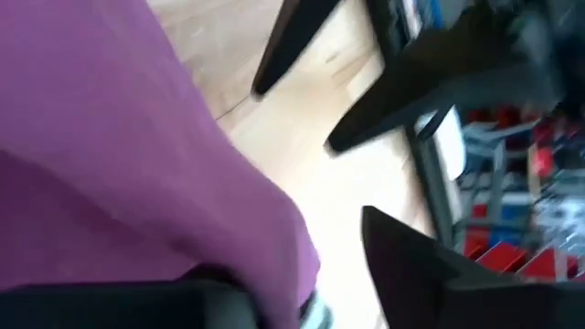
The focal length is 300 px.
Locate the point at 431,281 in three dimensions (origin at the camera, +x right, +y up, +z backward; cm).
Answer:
(2.9, -2.4, -6.2)

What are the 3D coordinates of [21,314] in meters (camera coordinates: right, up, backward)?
(-0.032, -0.018, -0.035)

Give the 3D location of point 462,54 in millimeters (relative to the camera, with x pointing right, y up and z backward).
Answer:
(65, 44, -114)

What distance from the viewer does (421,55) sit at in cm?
12.8

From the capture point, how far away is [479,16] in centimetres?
11.9

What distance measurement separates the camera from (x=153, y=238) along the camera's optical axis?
12.8 centimetres

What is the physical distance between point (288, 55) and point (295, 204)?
0.118m

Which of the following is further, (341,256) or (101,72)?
(341,256)

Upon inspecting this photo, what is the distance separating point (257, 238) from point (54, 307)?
1.76 inches

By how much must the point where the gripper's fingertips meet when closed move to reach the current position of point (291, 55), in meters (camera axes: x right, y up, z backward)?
(-0.012, 0.061, -0.004)

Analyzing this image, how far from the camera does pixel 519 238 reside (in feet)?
8.706

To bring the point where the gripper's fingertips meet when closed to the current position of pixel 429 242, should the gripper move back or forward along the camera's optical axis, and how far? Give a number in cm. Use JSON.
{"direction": "back", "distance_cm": 3.3}

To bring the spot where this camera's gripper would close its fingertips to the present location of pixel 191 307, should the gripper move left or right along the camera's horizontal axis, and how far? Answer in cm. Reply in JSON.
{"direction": "left", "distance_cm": 2.3}

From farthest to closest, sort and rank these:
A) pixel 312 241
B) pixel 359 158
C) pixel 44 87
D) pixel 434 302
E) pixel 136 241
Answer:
pixel 359 158 > pixel 312 241 > pixel 136 241 > pixel 44 87 > pixel 434 302

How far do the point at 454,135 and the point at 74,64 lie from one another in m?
1.943

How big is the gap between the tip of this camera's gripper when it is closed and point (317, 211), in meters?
0.124

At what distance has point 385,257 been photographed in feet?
0.275

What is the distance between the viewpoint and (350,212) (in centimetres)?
27.3

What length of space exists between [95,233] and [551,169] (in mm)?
3830

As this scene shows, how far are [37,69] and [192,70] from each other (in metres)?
0.063

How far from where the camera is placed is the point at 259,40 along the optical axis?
187 millimetres

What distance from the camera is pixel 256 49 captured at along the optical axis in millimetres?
185

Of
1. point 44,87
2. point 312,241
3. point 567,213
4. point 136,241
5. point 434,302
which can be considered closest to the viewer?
point 434,302

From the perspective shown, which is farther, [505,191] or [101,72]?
[505,191]

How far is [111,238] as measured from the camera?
0.383 ft

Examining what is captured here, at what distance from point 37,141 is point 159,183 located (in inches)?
1.72

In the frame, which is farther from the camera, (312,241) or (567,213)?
(567,213)
